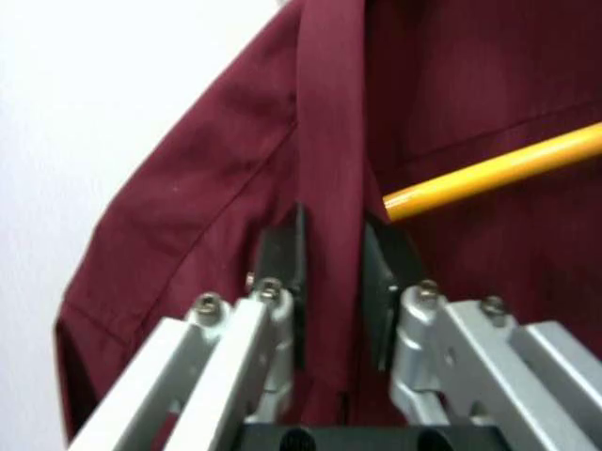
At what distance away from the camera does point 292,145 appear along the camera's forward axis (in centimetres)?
15.2

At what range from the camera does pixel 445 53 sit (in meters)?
0.153

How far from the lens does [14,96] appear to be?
42.0 centimetres

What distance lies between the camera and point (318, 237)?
0.427 ft

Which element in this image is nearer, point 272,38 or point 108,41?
point 272,38

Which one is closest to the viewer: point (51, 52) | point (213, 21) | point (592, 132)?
point (592, 132)

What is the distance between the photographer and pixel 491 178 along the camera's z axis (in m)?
0.136

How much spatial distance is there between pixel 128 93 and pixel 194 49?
0.150m

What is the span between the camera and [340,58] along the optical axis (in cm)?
12.1

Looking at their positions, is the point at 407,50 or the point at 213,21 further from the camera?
the point at 213,21

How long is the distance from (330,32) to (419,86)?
5.9 centimetres

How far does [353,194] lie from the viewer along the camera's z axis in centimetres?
12.1

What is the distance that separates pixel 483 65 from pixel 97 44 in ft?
1.855

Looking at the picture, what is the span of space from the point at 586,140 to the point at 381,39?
95 millimetres

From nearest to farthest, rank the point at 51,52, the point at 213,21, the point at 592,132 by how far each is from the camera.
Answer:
the point at 592,132
the point at 51,52
the point at 213,21

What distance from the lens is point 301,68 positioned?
13.0 cm

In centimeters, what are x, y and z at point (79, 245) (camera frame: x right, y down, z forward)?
(-33.8, 1.9, 46.2)

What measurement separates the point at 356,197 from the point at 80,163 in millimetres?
507

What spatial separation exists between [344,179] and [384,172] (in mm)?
49

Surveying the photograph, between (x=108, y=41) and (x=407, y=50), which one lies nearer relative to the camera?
(x=407, y=50)

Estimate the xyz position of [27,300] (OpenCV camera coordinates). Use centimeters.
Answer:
(-38.1, 7.5, 42.0)

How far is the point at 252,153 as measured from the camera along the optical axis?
0.158 m

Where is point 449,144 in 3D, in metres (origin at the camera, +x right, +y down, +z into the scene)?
(0.078, -0.033, 0.157)
